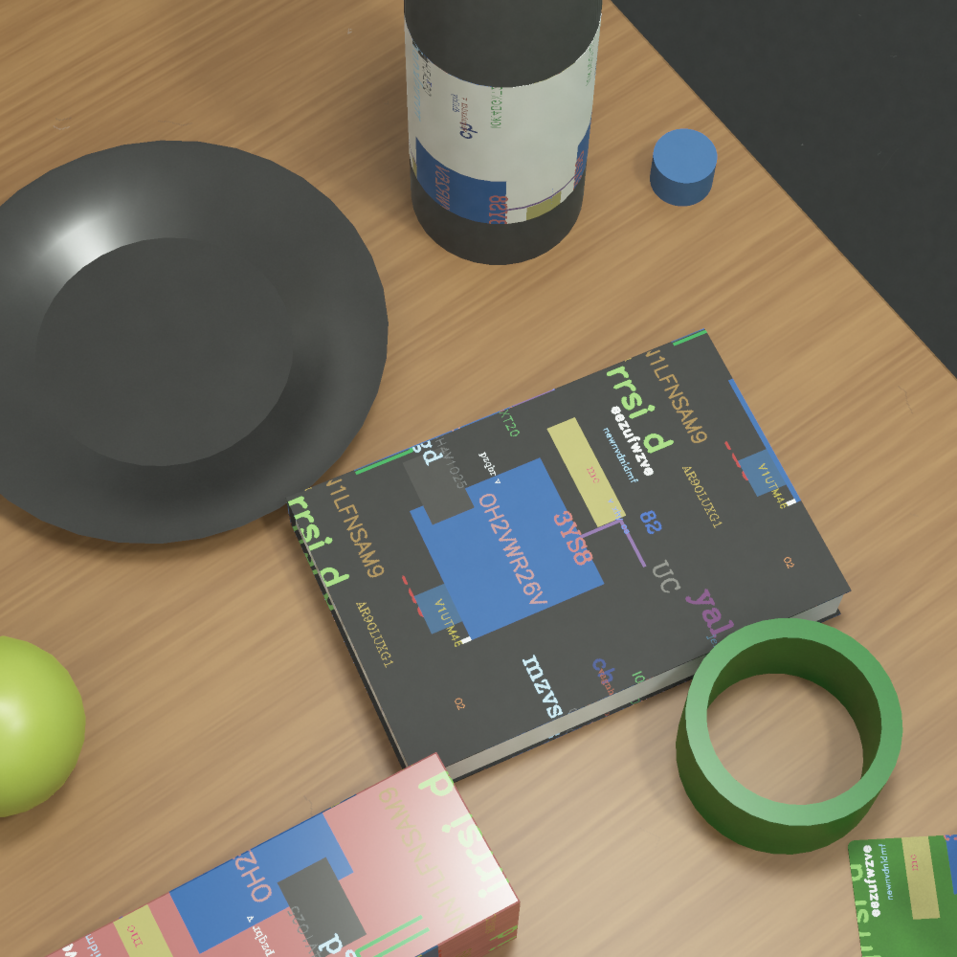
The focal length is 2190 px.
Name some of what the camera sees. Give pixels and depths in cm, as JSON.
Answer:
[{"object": "cylinder", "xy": [682, 166], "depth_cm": 109.7}, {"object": "plate", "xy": [179, 341], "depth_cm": 107.5}]

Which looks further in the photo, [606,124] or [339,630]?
[606,124]

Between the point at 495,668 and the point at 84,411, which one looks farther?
the point at 84,411

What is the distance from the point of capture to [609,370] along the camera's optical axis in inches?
40.95

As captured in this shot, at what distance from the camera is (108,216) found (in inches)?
43.20

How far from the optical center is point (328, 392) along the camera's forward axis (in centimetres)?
105.5

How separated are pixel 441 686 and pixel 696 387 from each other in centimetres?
19.1

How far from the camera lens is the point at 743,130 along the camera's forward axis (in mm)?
2205

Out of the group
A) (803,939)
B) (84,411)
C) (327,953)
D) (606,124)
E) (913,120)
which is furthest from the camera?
(913,120)

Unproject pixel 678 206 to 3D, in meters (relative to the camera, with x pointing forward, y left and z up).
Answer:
(1.114, -0.102, 0.138)

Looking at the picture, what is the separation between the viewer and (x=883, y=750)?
94.6cm

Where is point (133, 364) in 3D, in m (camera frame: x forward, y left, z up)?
(1.070, 0.168, 0.056)

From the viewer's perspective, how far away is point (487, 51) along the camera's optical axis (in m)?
0.93

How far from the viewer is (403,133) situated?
1.13 m

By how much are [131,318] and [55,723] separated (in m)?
0.23

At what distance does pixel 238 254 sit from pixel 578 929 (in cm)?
37.5

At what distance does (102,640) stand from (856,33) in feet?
4.80

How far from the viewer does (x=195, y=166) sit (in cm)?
110.1
